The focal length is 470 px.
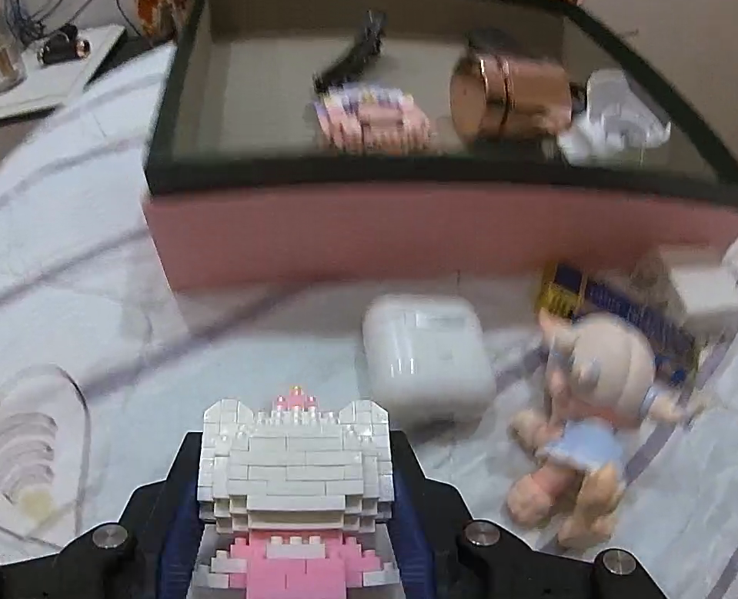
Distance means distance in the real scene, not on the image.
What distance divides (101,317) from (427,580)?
0.469 feet

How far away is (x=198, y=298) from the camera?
0.17 m

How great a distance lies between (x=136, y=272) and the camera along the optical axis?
0.17 meters

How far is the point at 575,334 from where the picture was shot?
0.14m

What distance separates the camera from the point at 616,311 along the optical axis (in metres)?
0.17

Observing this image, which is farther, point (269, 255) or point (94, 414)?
point (269, 255)

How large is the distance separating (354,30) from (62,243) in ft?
0.82

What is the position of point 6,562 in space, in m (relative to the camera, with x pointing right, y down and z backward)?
(-0.109, 0.082, -0.097)

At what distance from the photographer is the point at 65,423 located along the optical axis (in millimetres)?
128

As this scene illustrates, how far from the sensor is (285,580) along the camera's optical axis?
0.08 metres

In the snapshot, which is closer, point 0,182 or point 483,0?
point 0,182

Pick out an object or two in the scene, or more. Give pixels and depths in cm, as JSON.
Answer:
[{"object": "white earbud case", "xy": [425, 355], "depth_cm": 14.3}, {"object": "doll", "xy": [587, 417], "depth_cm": 13.7}, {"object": "striped bedcover", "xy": [56, 294], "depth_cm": 15.5}, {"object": "pink box", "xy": [425, 232], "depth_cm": 16.5}, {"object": "blue box", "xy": [622, 309], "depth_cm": 17.5}]

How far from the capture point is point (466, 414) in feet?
0.47

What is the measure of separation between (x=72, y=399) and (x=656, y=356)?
0.22 metres

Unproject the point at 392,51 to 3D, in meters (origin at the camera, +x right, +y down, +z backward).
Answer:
(0.021, -0.169, -0.294)

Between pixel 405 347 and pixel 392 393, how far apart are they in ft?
0.05

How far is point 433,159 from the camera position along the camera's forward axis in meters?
0.14

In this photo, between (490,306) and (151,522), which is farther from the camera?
(490,306)
